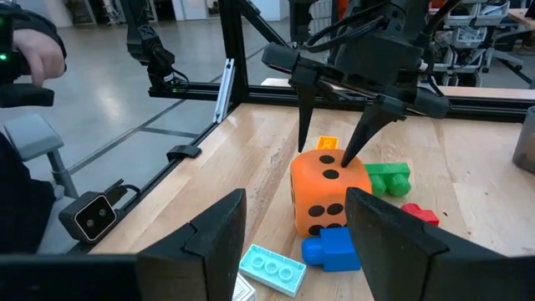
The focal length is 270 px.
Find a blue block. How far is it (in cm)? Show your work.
Location: (328, 250)
Edge pixels: (329, 228), (332, 271)
Apparent span = √((332 - 329)² + (271 - 228)²) = 43 px
True span ≈ 4.2 cm
Distance from the camera = focal length × true span / apparent span = 270 × 4.2 / 43 = 26.4 cm
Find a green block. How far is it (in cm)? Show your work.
Location: (389, 175)
Edge pixels: (387, 163), (387, 191)
Apparent span = 191 - 163 = 28 px
True span ≈ 3.8 cm
Distance from the camera = focal length × true span / apparent span = 270 × 3.8 / 28 = 36.6 cm
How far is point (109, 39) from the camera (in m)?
5.434
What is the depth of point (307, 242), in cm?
27.9
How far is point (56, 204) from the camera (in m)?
0.696
